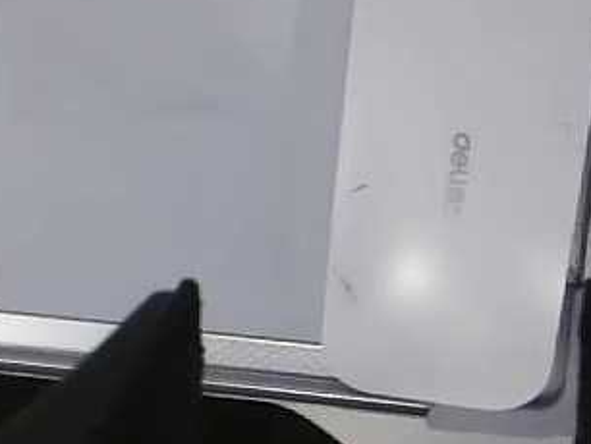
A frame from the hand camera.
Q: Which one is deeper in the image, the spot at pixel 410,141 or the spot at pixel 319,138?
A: The spot at pixel 319,138
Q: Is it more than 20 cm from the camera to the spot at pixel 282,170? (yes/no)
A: Yes
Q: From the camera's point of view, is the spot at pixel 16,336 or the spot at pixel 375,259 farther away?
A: The spot at pixel 16,336
